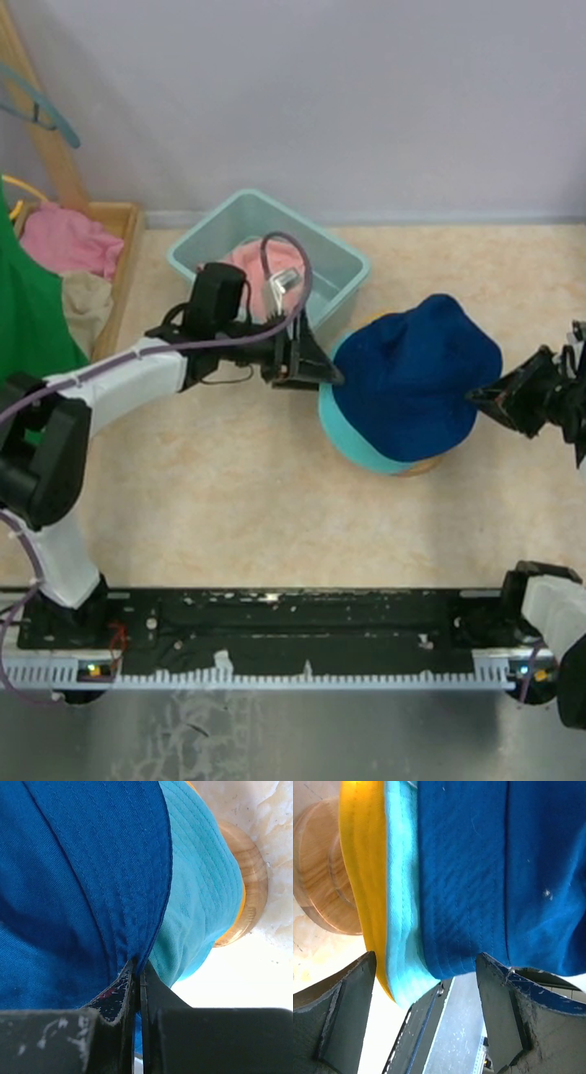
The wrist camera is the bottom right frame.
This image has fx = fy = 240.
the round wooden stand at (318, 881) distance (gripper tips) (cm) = 14.5
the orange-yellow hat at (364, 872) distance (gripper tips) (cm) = 6.4
